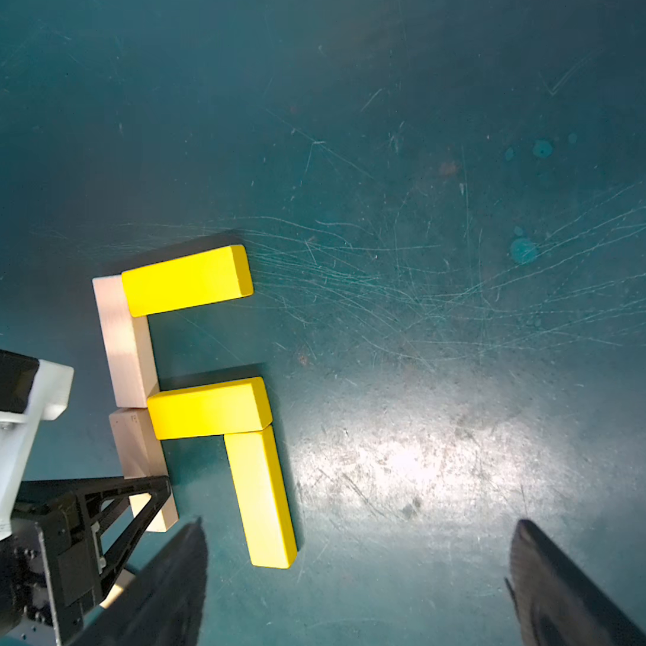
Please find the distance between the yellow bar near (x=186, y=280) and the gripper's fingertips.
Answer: Something like 8.0 in.
